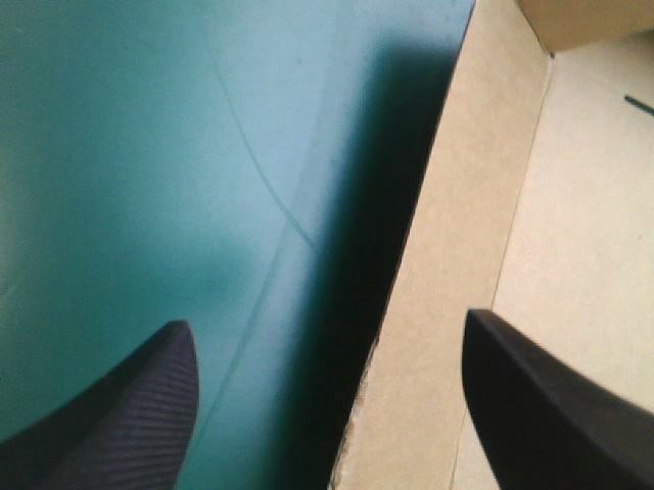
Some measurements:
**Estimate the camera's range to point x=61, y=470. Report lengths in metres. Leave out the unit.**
0.064

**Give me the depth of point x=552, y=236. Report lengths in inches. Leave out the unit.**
12.5

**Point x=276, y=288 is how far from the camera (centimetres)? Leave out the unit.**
24.3

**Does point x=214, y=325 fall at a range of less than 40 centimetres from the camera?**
yes

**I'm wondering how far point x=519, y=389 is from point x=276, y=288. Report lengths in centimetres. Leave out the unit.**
16.4

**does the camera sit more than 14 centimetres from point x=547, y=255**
yes

